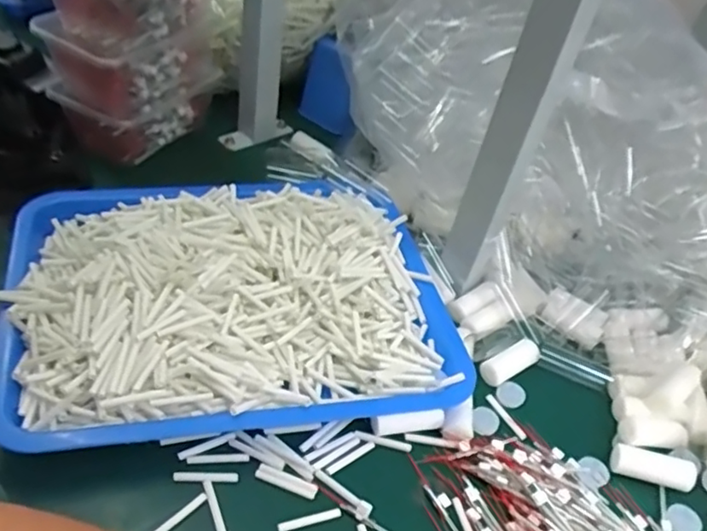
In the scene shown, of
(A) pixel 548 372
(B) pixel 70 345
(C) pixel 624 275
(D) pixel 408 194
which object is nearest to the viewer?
(B) pixel 70 345

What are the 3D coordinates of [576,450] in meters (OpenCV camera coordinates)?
(0.163, 0.137, 0.449)

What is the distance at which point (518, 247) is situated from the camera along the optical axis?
21.61 inches

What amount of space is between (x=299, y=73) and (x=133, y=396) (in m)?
0.450

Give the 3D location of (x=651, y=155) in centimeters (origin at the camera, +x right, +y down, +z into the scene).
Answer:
(26.0, -9.5, 56.0)

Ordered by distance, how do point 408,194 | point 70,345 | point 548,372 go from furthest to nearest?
point 408,194 > point 548,372 > point 70,345

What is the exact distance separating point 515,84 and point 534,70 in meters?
0.015

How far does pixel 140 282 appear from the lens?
1.331ft

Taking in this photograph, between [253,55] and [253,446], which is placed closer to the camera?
[253,446]

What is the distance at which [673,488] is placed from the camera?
0.422 meters

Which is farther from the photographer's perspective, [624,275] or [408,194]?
[408,194]

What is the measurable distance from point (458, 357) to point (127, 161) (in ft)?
1.220

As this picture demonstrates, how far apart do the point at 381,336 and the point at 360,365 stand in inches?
1.21

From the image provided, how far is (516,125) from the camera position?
0.432 metres

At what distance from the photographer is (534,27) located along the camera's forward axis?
0.398 m

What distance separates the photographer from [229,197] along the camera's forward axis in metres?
0.504

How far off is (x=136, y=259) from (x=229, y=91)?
0.313 meters

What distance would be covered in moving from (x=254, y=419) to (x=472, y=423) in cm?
15.8

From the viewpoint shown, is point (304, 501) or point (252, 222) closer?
point (304, 501)

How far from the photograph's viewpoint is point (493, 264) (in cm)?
54.1

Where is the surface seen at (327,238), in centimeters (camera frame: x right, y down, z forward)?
(-2.2, -2.1, 49.3)

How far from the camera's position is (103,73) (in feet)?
1.699

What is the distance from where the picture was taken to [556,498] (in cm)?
39.1
